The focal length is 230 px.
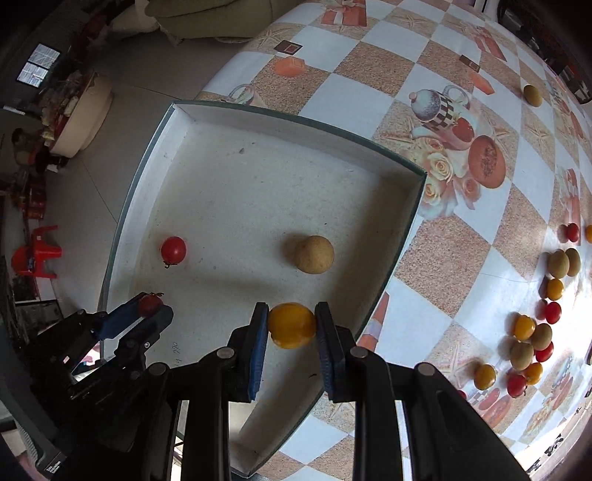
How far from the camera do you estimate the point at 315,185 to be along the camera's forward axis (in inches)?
6.03

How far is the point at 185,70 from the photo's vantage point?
89.4cm

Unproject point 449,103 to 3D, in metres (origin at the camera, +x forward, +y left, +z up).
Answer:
(0.129, -0.138, 0.129)

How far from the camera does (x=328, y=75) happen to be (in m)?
0.156

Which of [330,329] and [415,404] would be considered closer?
[415,404]

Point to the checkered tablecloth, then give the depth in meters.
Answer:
(370, 73), 0.146 meters

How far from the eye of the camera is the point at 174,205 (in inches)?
7.06

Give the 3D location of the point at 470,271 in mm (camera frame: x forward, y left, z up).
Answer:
(128, -132, -14)

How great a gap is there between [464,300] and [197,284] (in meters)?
0.207

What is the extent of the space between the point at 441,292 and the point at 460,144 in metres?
0.119

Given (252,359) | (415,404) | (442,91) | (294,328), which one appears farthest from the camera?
(442,91)

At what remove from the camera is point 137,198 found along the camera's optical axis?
6.52 inches

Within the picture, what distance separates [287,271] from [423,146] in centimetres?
14.1

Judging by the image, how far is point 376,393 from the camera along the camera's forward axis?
0.172 feet

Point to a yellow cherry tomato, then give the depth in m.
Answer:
(291, 326), 0.104 m

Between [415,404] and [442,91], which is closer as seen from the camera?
[415,404]

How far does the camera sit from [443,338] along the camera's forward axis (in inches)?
5.19

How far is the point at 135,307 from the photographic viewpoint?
154 millimetres

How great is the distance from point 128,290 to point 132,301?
2.28 inches
